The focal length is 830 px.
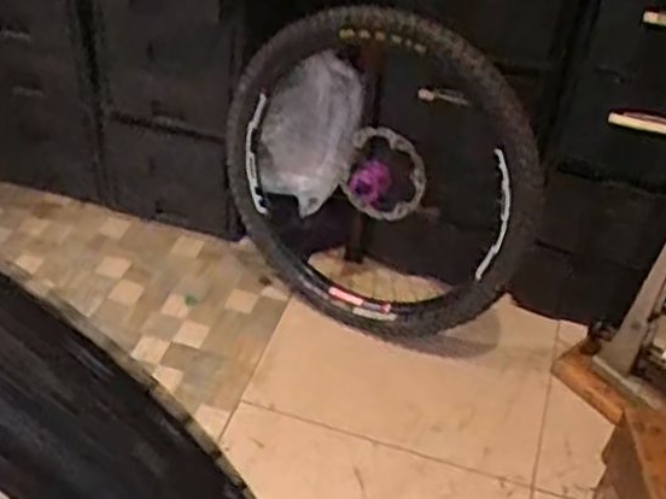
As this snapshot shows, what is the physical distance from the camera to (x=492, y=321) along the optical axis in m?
1.773

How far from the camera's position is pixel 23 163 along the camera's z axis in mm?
2128

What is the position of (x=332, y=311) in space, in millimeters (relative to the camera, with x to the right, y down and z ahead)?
(-2, 137, 1828)

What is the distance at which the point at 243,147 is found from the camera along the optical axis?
180.0cm

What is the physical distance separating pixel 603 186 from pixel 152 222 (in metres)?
1.141

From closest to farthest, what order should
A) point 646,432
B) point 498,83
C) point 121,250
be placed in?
point 646,432
point 498,83
point 121,250

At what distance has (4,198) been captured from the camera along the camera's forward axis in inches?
83.95

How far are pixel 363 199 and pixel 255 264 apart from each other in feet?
1.201

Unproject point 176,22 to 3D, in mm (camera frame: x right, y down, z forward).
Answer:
(-330, -481, 1737)

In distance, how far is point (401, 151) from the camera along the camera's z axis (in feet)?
5.444

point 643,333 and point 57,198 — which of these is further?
point 57,198

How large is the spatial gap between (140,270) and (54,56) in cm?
53.7

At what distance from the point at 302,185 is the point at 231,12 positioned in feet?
1.303

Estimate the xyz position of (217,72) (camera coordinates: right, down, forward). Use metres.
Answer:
(-0.257, -0.395, 1.839)

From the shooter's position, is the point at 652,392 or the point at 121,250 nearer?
the point at 652,392

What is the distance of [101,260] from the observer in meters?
1.981

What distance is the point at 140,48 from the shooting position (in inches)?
70.86

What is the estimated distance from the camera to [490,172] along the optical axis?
5.515ft

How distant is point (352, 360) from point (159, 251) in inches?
23.25

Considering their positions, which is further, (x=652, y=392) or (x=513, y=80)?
(x=652, y=392)

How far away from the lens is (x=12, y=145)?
2.098 meters

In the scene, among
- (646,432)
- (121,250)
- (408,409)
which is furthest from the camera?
(121,250)

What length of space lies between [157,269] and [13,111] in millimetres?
550
